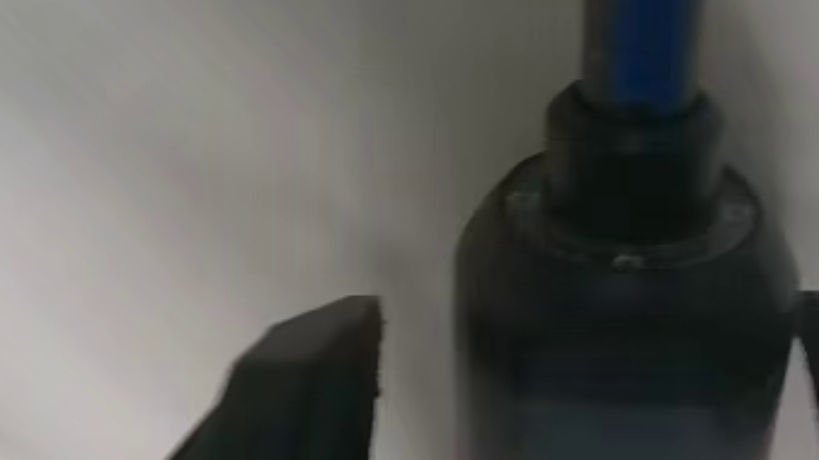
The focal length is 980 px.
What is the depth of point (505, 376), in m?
0.09
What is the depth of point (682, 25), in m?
0.07
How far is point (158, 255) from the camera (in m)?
0.11
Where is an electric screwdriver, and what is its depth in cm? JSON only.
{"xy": [623, 269], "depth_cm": 8.1}
